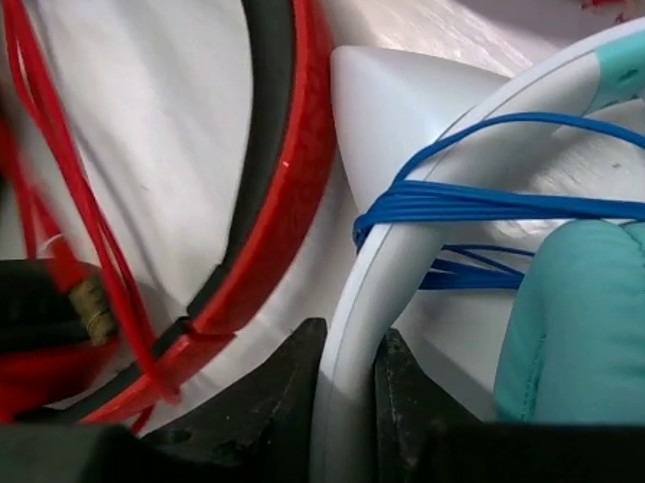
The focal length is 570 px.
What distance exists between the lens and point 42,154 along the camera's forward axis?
214mm

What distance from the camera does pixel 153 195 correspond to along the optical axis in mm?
195

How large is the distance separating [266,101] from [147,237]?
78mm

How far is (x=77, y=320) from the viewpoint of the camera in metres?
0.15

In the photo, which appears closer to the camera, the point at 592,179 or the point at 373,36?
the point at 592,179

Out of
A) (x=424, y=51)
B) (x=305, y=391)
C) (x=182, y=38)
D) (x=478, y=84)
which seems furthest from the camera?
(x=182, y=38)

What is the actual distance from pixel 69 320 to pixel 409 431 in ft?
0.36

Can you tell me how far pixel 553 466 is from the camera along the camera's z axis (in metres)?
0.03

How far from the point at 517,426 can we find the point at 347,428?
81 millimetres

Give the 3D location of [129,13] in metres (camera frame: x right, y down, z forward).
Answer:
(-0.066, -0.078, 0.204)

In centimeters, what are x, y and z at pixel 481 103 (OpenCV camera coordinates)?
(3.3, -2.9, 11.6)

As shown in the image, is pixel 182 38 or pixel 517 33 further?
pixel 182 38

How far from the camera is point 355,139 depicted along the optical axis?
0.440 feet

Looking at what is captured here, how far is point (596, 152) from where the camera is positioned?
14.4 centimetres

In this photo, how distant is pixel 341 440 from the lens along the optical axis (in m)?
0.11

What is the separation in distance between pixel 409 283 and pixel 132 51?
139mm

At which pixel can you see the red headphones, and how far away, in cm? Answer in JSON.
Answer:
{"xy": [277, 170], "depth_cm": 13.2}

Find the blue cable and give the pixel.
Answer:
[514,199]

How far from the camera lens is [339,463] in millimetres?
108
